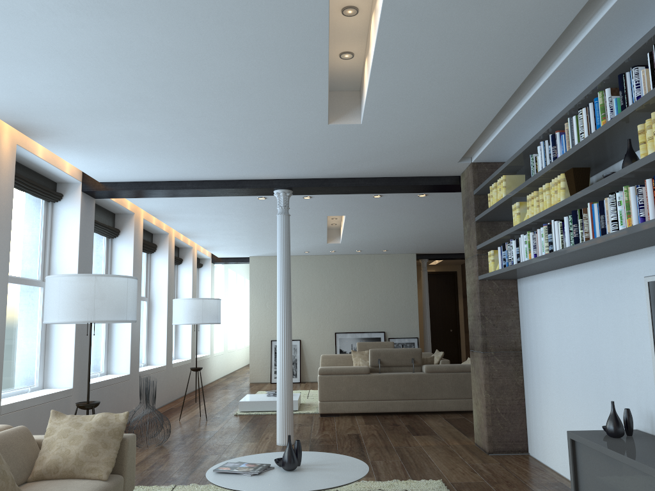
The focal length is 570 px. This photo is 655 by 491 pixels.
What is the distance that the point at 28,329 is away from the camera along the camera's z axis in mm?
5965

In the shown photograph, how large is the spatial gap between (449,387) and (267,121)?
5200 mm

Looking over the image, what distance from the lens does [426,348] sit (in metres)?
13.8

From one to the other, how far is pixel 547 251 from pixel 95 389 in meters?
5.44

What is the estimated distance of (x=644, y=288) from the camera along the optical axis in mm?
3532

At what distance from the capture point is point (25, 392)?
19.3 feet

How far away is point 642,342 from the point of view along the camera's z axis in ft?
11.7

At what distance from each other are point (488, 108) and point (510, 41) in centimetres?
110

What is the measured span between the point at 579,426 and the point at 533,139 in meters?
2.28

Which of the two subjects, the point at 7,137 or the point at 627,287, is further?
the point at 7,137

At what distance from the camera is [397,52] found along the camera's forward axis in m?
3.56

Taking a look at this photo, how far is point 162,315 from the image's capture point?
32.8ft

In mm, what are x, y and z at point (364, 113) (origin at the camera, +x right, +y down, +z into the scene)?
(297, -1068, 4587)

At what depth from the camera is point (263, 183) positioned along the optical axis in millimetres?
6565

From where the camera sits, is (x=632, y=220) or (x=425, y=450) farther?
(x=425, y=450)

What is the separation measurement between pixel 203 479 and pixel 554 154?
3.90 metres

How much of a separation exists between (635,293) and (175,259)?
930 centimetres

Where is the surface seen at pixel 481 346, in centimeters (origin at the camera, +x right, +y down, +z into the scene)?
(157, 104, 580)

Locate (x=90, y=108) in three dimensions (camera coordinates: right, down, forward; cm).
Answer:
(-183, -106, 437)

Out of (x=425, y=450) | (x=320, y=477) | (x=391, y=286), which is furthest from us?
(x=391, y=286)

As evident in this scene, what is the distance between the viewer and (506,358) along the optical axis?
18.9 feet

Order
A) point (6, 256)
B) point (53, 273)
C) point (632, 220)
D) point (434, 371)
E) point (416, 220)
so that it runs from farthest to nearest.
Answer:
point (416, 220)
point (434, 371)
point (53, 273)
point (6, 256)
point (632, 220)

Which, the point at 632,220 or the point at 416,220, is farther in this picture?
the point at 416,220
